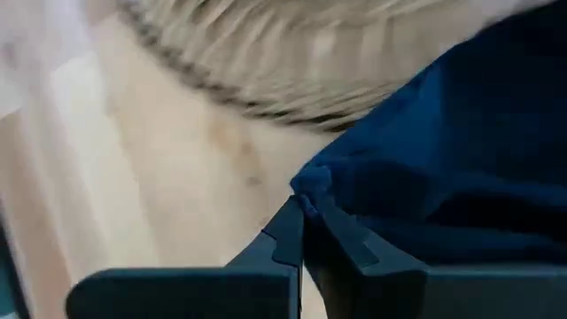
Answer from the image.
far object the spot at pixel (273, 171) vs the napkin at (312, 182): the spot at pixel (273, 171)
